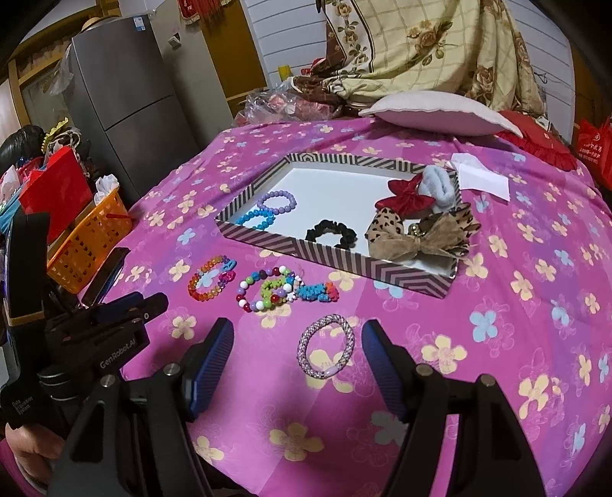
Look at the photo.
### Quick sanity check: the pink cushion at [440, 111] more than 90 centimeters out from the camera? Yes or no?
no

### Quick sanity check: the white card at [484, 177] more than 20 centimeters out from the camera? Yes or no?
yes

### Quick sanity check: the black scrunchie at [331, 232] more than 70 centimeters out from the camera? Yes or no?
no

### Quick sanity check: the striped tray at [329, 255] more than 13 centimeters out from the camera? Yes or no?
yes

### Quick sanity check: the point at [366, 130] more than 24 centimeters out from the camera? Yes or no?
yes

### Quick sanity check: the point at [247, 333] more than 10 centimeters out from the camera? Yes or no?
yes

